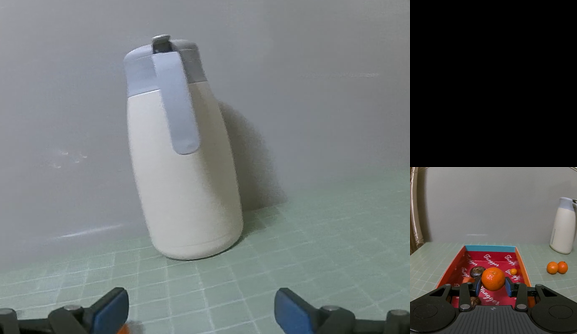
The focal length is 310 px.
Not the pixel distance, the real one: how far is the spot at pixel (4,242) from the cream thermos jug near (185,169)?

about 15.1 inches

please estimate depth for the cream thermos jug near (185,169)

about 13.6 inches

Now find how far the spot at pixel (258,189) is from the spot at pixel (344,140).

about 7.2 inches

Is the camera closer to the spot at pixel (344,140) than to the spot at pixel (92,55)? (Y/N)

N

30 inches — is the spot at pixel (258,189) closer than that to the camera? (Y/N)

Y

